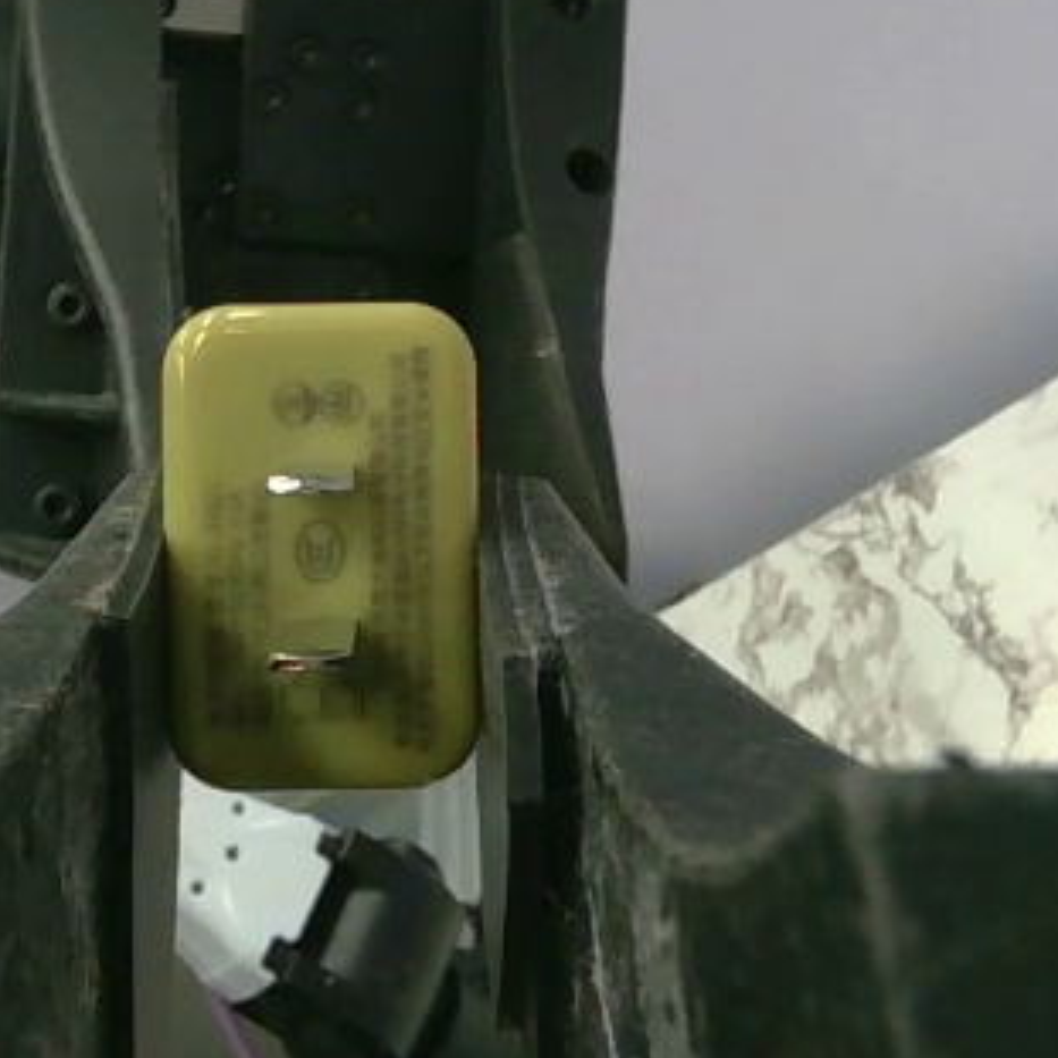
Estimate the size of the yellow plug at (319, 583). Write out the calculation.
True size ≈ 3.9 cm
Edge pixels: (319, 304), (319, 787)
Size in the image = 787 − 304 = 483 px
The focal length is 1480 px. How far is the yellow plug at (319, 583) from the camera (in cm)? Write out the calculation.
Distance = focal length × true size ÷ size in the image = 1480 × 3.9 ÷ 483 = 12.0 cm
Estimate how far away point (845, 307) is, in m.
0.775
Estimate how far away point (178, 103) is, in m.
0.234
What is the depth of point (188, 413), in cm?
12.0
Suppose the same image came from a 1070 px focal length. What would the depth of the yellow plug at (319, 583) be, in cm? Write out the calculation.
Distance = focal length × true size ÷ size in the image = 1070 × 3.9 ÷ 483 = 8.6 cm
